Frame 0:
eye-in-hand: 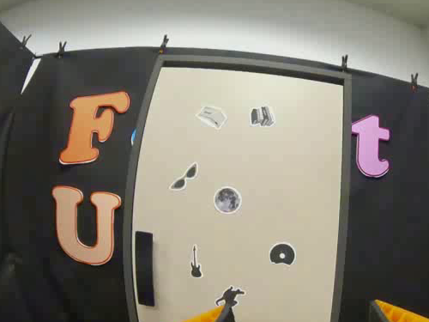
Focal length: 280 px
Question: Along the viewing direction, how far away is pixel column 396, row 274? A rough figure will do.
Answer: Pixel column 396, row 274 is at a depth of 86 cm.

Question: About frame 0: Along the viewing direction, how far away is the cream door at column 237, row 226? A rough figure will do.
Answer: The cream door at column 237, row 226 appears at a camera distance of 45 cm.

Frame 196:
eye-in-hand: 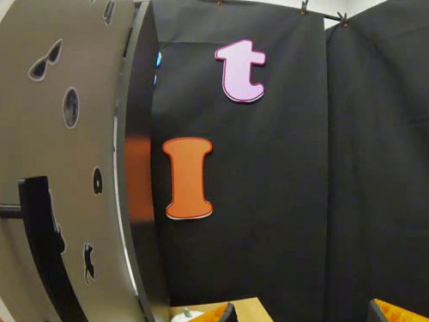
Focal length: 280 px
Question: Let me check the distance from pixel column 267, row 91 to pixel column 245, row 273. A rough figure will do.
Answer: The distance separating pixel column 267, row 91 and pixel column 245, row 273 is roughly 34 cm.

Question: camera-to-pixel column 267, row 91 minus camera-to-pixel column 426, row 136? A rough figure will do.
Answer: Subtracting the depth of pixel column 426, row 136 from that of pixel column 267, row 91 gives 15 cm.

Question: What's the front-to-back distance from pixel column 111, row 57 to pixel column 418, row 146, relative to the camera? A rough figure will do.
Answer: The camera's distance to pixel column 418, row 146 is greater than its distance to pixel column 111, row 57 by 11 cm.

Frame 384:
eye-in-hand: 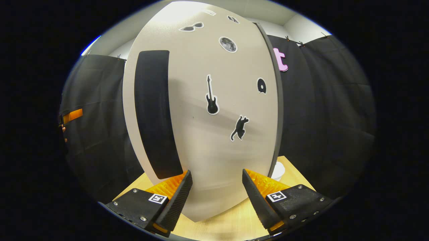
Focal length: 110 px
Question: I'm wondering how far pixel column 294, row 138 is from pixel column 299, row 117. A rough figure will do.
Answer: Straight-line distance, pixel column 299, row 117 to pixel column 294, row 138: 13 cm.

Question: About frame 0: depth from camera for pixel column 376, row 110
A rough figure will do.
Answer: The camera depth at pixel column 376, row 110 is 104 cm.

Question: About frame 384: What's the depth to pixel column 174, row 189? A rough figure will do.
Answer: The camera is separated from pixel column 174, row 189 by 9 cm.

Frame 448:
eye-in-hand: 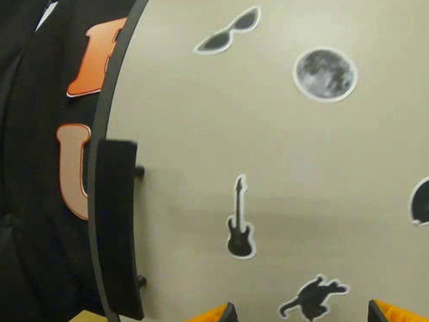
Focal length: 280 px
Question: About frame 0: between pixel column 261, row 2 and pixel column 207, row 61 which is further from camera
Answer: From the camera's viewpoint, the farther of pixel column 261, row 2 and pixel column 207, row 61 is pixel column 261, row 2.

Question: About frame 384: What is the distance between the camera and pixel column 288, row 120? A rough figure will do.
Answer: The depth of pixel column 288, row 120 is 47 cm.

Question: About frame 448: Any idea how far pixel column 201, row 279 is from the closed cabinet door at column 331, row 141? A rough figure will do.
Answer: The estimated distance from the closed cabinet door at column 331, row 141 to pixel column 201, row 279 is 15 cm.

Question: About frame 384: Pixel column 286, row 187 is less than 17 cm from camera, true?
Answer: Yes

